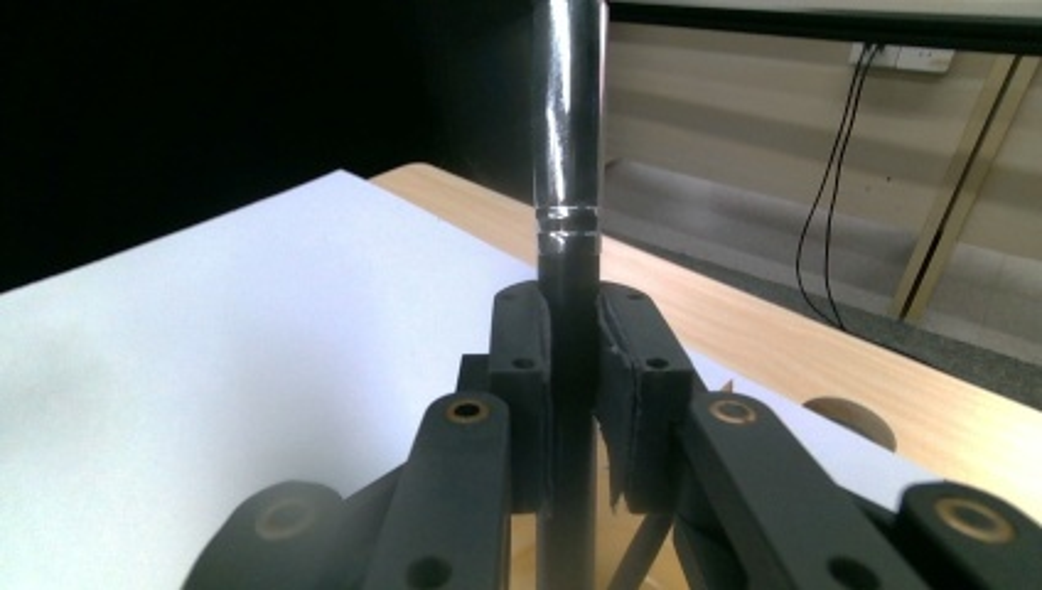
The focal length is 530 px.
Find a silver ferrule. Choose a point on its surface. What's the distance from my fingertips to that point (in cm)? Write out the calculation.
Where the fingertips would meet: at (562, 334), depth: about 11.2 cm
Silver ferrule: at (561, 197), depth: about 8.5 cm
Forward = object depth - fingertip depth = 8.5 - 11.2 = -2.7 cm
Right of the fingertips: about -0.2 cm
Down from the fingertips: about -2.4 cm
Straight-line distance = sqrt(forward^2 + right^2 + down^2) = sqrt((-2.7)^2 + (-0.2)^2 + (-2.4)^2) = 3.6 cm
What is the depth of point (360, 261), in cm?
44.5
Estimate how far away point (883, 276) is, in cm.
129.9
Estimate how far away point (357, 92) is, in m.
0.907
